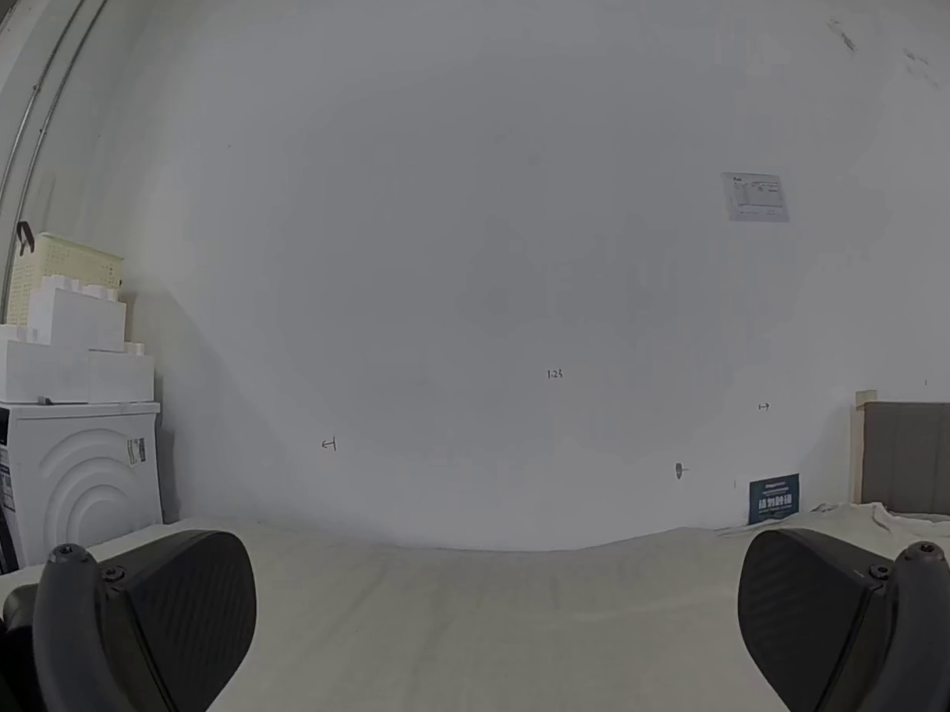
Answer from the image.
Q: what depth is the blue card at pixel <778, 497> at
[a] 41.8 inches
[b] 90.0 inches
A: [a] 41.8 inches
